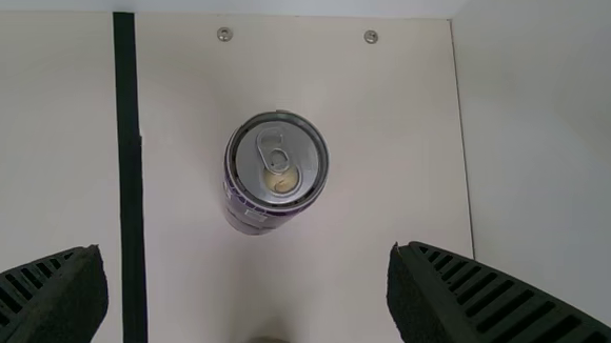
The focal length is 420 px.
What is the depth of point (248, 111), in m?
0.374
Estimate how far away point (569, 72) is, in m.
0.286
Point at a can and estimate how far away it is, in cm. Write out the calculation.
Position in the image: (277, 158)
Edges: (224, 172), (327, 172)
Span in pixels = 327 - 224 = 103 px
Physical span ≈ 5.5 cm
Distance from the camera = focal length * physical span / span in pixels = 420 * 5.5 / 103 = 22.4 cm
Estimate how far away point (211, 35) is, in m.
0.376
